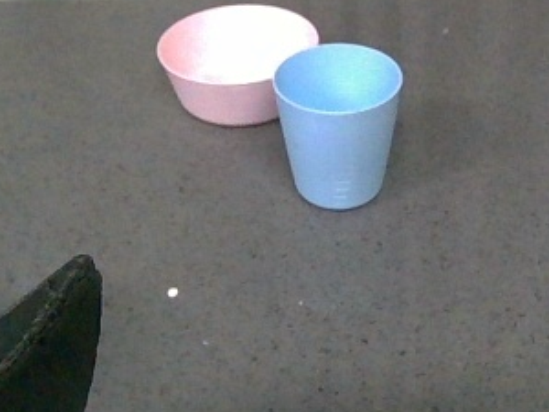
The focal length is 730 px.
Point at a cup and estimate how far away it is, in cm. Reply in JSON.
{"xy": [335, 90], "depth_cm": 46.8}
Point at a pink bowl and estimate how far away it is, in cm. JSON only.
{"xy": [222, 54], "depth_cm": 58.4}
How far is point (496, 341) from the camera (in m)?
0.36
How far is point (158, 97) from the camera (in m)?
0.56
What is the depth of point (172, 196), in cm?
45.9
